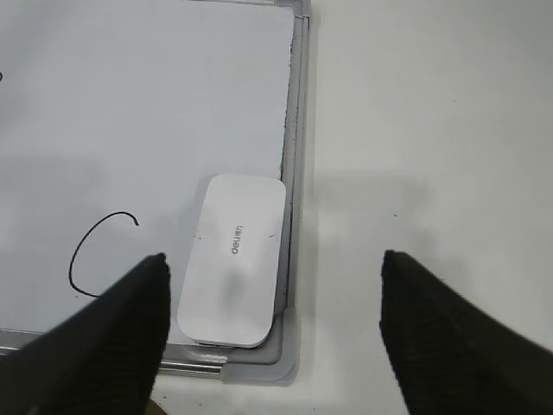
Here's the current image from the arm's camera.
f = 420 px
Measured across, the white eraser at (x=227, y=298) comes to 60 mm.
